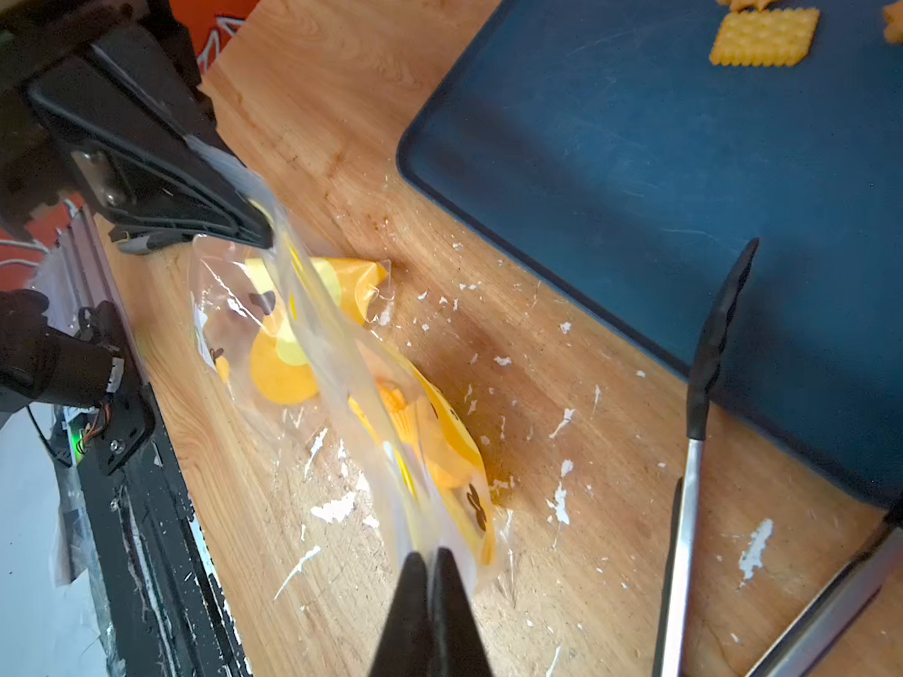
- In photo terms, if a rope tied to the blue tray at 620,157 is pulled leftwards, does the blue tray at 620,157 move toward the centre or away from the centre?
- toward the centre
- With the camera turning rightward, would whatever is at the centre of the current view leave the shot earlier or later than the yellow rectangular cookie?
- earlier
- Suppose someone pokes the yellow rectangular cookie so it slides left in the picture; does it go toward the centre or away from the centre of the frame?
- toward the centre
